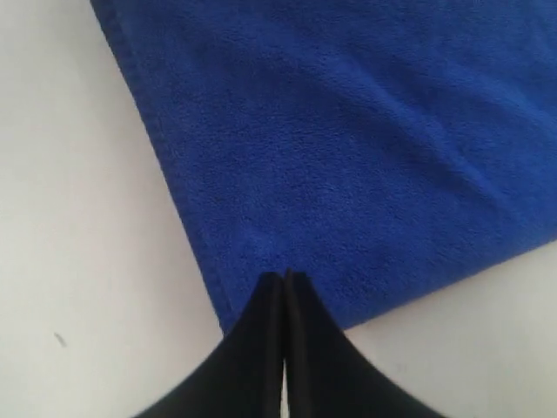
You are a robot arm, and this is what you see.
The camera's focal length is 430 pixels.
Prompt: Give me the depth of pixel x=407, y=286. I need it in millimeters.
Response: 202 mm

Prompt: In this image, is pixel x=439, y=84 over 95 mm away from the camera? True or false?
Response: true

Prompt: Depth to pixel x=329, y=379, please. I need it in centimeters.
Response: 6.9 cm

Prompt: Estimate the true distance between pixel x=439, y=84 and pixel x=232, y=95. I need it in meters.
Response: 0.105 m

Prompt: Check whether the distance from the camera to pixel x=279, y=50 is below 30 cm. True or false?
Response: true

